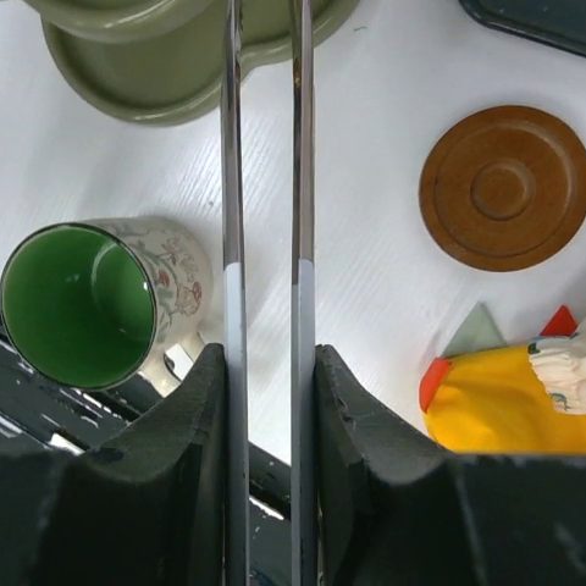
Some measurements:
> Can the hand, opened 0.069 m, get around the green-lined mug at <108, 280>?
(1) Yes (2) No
(2)
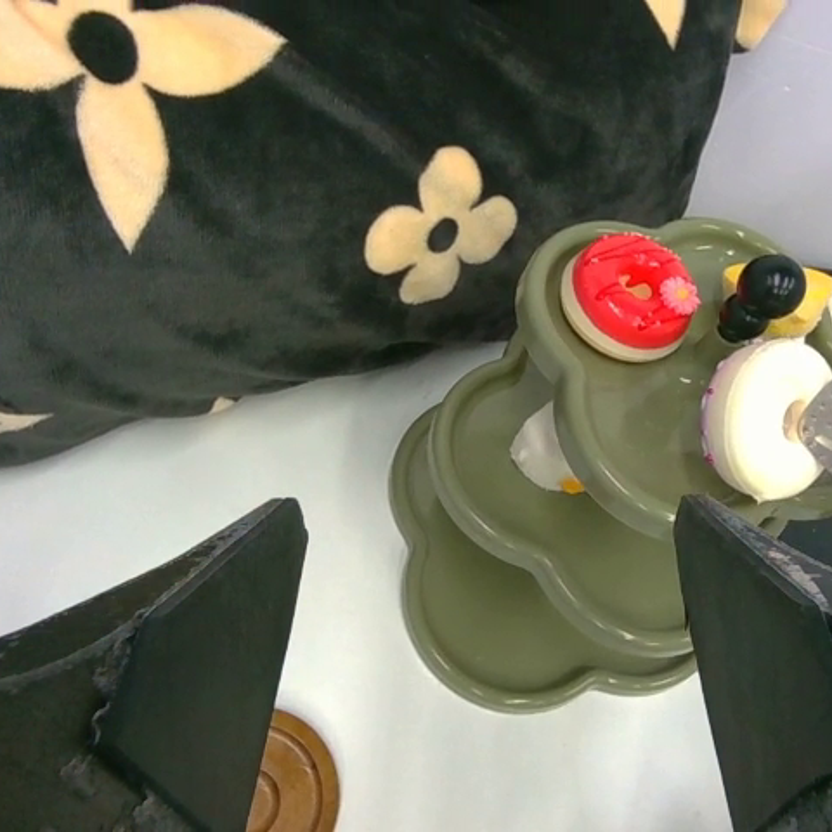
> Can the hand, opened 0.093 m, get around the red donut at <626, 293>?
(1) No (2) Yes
(2)
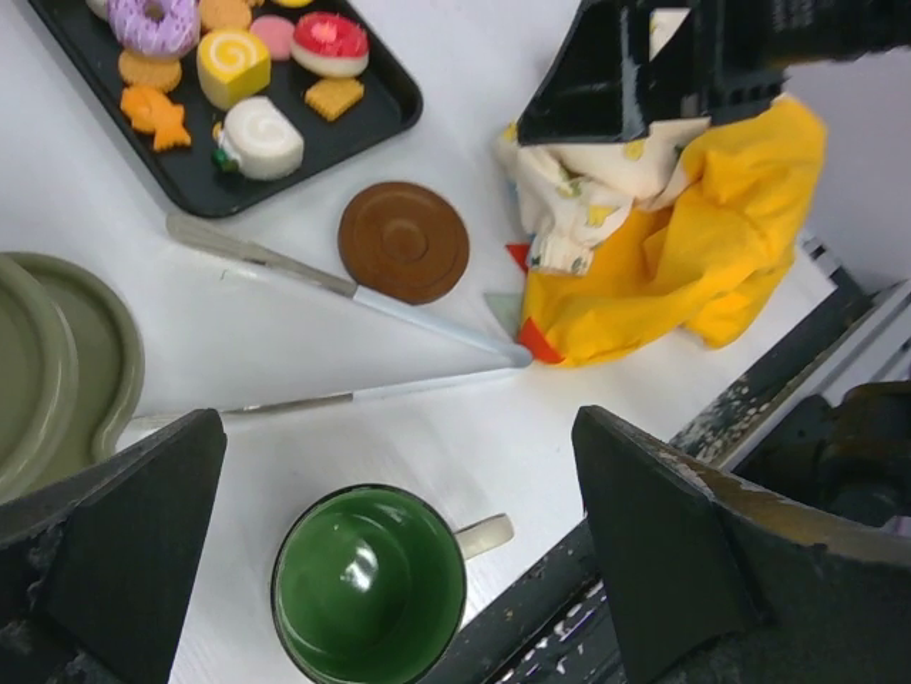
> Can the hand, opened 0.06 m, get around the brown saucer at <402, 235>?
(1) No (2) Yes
(1)
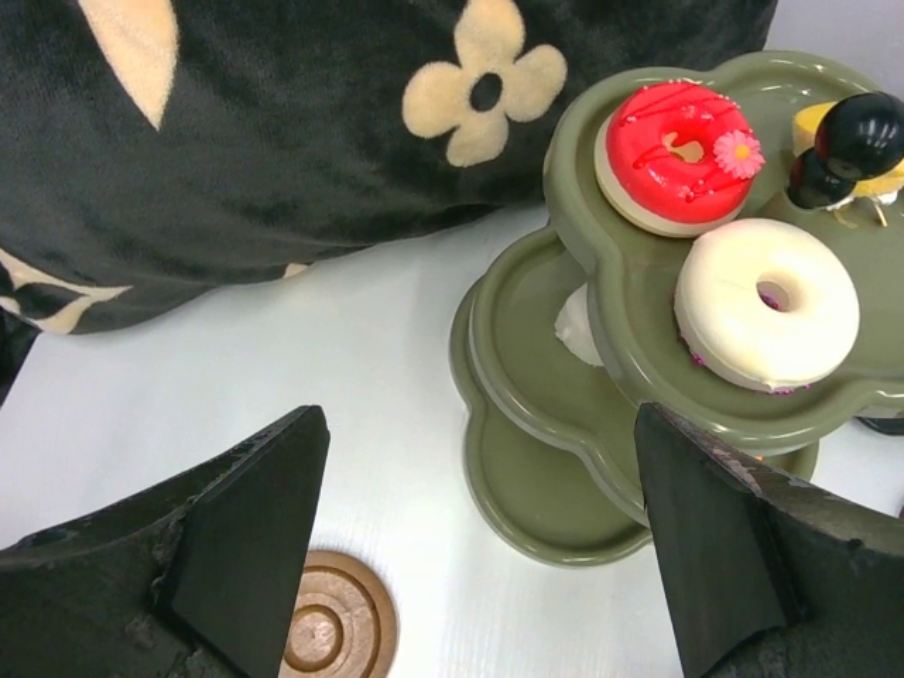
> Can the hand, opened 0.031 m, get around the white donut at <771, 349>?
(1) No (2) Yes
(1)
